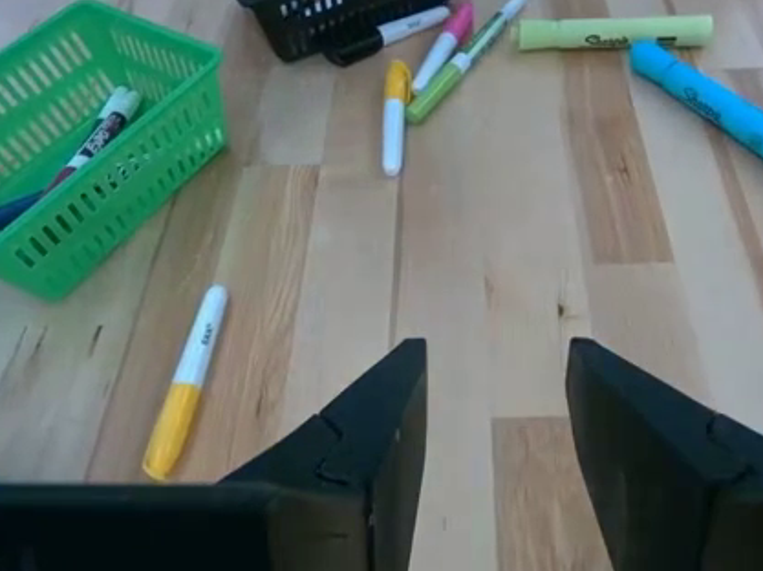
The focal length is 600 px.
> Tell me: right or left, which direction moves the gripper away from the black basket @ x=319, y=13?
right
> How should the gripper move sideways to get away from the yellow-capped marker @ x=399, y=75: to the left or to the right?
right
> Considering only straight-line distance, is the pink-capped marker @ x=456, y=30 within 20 in of the gripper's fingertips?
yes
